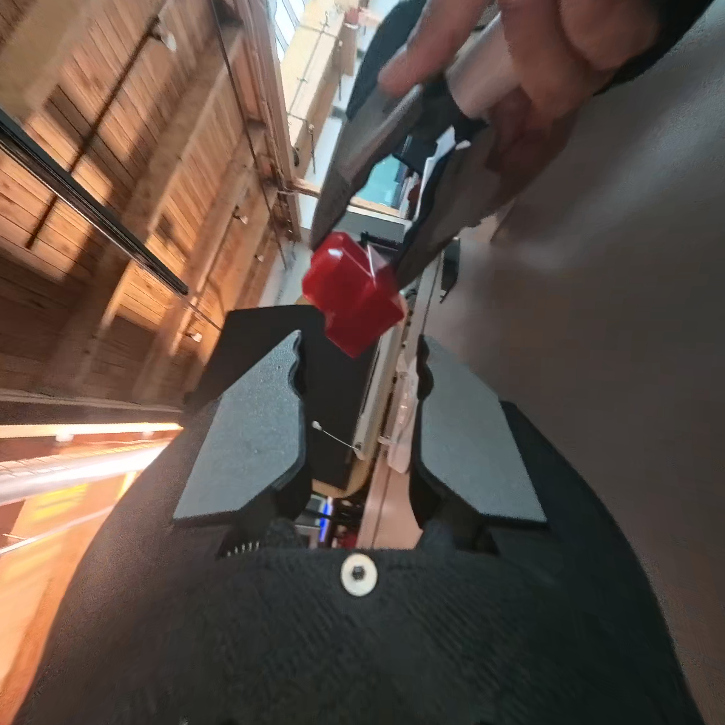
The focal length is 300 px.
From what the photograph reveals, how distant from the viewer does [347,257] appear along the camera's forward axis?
0.408 feet

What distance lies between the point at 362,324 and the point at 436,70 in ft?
0.373

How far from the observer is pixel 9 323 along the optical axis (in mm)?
2339

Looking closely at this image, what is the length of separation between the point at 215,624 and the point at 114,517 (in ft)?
0.111

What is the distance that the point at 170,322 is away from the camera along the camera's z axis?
13.478 ft

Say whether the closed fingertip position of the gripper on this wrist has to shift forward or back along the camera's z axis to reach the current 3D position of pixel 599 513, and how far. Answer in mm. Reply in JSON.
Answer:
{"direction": "back", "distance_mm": 90}

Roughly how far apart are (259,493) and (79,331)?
148.14 inches

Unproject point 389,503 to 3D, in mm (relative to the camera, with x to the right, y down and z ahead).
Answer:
(48, 246, 530)

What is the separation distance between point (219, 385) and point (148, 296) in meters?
3.974

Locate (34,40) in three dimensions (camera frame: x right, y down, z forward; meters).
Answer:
(-2.052, -2.014, 1.905)

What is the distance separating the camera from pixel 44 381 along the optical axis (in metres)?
2.671

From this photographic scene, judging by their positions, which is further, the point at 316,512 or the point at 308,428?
the point at 316,512

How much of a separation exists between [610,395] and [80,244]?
12.557 feet

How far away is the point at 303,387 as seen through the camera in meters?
0.114

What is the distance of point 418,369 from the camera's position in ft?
0.389

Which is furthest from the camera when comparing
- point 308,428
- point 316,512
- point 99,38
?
point 99,38

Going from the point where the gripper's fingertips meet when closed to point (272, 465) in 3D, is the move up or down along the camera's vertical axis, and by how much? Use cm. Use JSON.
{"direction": "down", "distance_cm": 3.9}

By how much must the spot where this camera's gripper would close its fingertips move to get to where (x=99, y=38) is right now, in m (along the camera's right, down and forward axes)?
(-2.065, -2.532, 2.240)

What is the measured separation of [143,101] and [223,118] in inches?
60.87

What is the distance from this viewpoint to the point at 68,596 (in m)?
0.051

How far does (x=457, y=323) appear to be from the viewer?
44.3 cm

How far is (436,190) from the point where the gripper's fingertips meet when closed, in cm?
8.9

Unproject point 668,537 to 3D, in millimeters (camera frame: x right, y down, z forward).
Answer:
(119, 68, 118)

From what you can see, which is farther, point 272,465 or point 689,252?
point 689,252

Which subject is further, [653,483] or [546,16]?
[653,483]

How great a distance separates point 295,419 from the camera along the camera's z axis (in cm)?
8.5

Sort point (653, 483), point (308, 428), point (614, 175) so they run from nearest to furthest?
1. point (653, 483)
2. point (614, 175)
3. point (308, 428)
